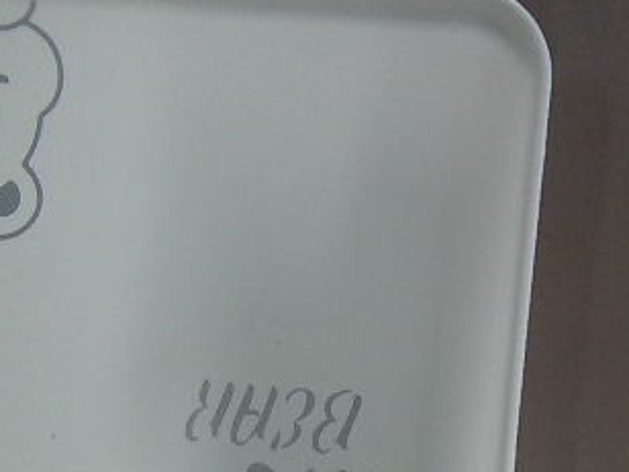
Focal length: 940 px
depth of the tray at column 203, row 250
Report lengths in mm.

about 364mm

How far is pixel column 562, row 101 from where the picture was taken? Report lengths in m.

about 0.34m

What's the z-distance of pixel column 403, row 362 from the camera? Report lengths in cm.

about 34cm

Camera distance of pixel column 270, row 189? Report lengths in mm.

about 359mm

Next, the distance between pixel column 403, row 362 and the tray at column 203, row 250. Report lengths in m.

about 0.09m

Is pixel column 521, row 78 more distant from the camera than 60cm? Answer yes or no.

no

